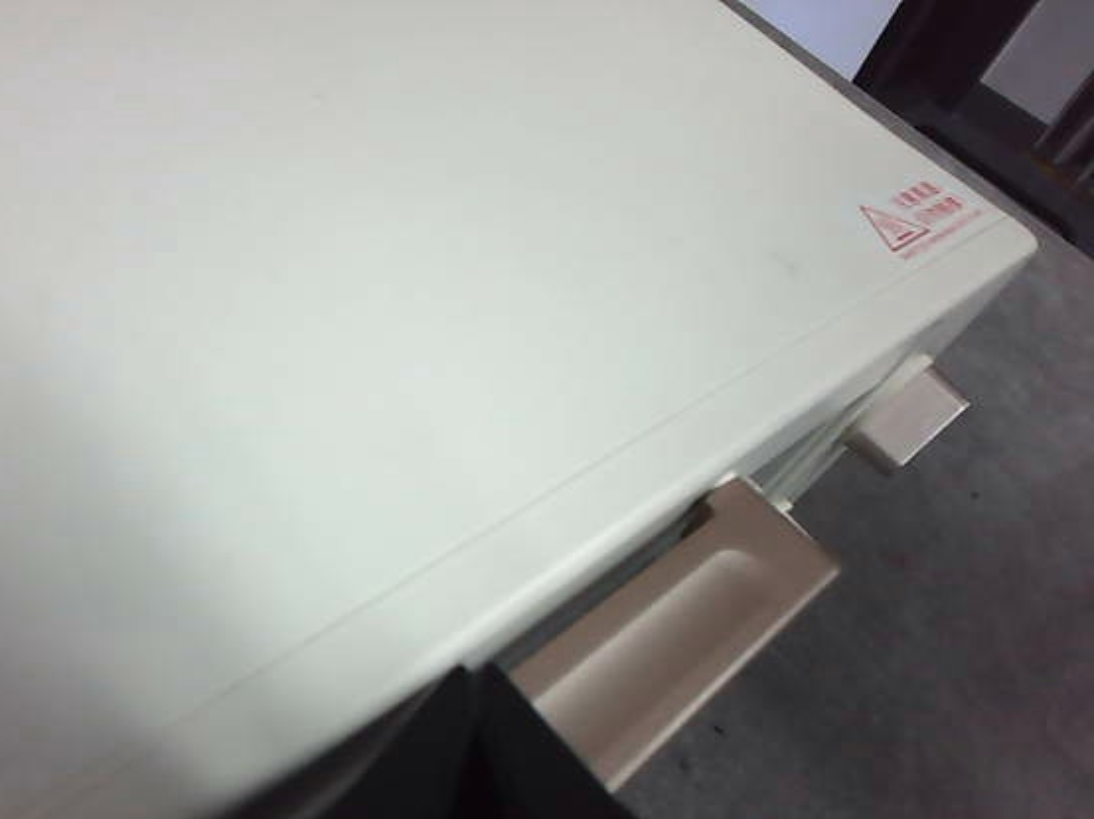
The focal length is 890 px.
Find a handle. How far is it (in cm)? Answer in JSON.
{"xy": [682, 634], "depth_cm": 14.7}
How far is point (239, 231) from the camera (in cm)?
16.0
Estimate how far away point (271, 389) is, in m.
0.14
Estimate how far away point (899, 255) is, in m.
0.22
